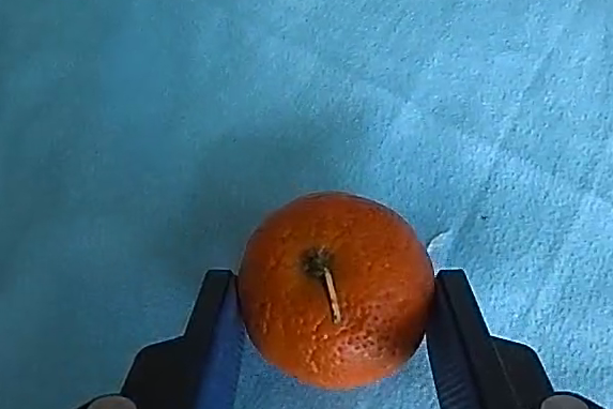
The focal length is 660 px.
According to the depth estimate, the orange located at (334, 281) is 10.7 cm from the camera.
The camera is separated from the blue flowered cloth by 18.3 cm.
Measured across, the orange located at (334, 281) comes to 3.4 cm.
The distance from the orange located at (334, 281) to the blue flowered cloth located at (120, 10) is 11.4 cm.
